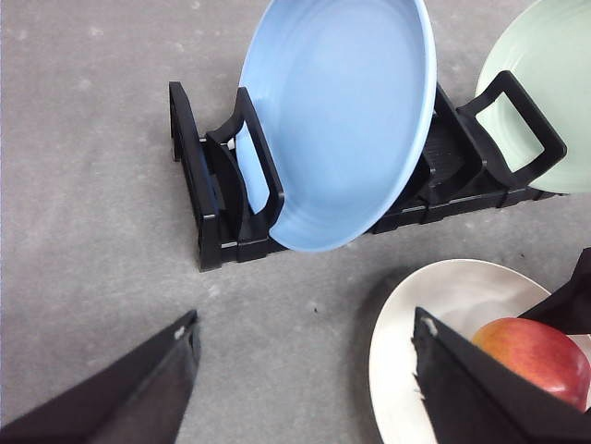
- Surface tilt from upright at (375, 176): 11 deg
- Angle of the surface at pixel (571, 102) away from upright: 31 deg
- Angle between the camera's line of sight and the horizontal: 58 deg
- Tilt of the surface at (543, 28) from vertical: 21 deg
